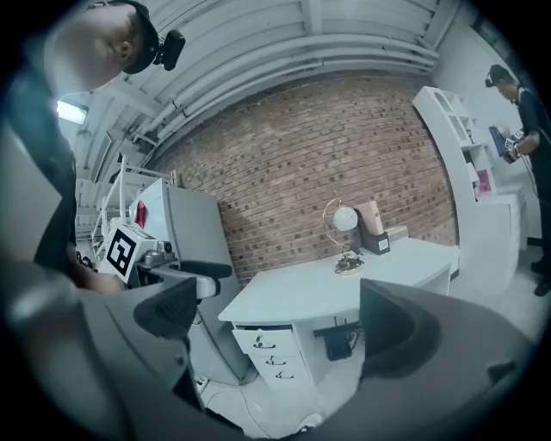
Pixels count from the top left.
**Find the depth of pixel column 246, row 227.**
About 110.3cm

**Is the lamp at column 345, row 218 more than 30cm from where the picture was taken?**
Yes

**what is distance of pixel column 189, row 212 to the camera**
About 75.2cm

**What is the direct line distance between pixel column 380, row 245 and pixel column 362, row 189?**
About 47.2cm

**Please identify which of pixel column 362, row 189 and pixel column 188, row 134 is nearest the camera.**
Pixel column 362, row 189

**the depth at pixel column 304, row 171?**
About 99.3cm

